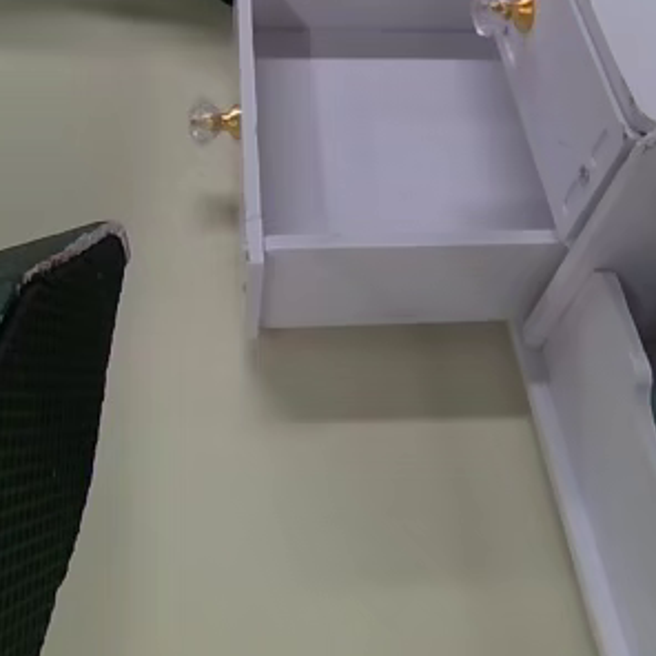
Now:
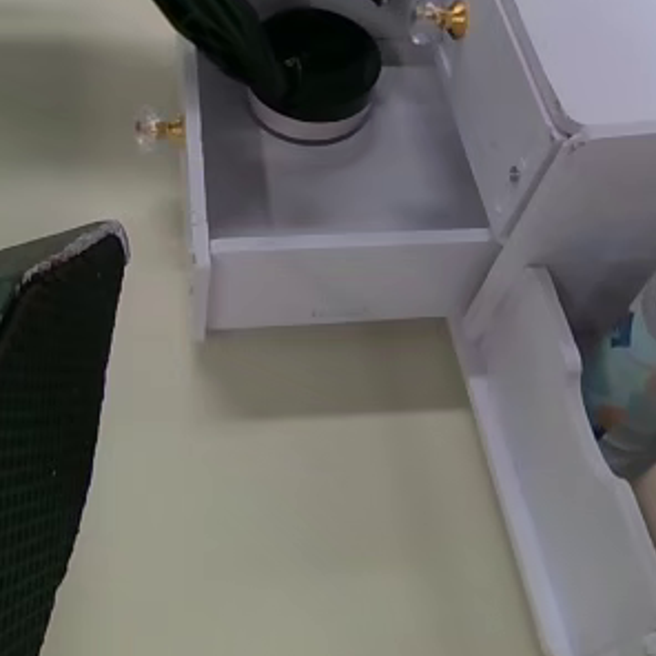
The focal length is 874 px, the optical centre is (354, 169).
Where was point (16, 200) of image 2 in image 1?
[71, 192]
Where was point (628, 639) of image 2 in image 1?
out of view
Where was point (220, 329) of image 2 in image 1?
[274, 327]
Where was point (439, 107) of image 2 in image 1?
[503, 102]
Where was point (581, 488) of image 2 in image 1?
[650, 508]
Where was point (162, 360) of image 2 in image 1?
[214, 358]
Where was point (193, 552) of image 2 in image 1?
[242, 557]
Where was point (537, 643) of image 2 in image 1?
out of view
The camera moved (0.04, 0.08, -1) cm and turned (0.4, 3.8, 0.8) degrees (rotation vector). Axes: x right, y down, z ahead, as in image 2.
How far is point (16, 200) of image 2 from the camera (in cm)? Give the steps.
Same point in image 1: (71, 192)
Lens distortion: small
Without the rotation = (71, 192) rotated by (-0.4, -3.8, -0.8) degrees = (6, 203)
Shift in x = 6 - 16 = -10 px
Pixels from centre = 6 - 354 = -348 px
Depth = (focal length × move right - pixels from centre × move ahead) / shift = (874 × 0.04 - (-348) × (-1)) / (-10) = (34.96 - 348) / (-10) = -313.04 / (-10) = 31.3 cm
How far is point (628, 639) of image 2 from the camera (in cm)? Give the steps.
Same point in image 1: out of view, so can't triangulate
Depth ≈ 21.8 cm
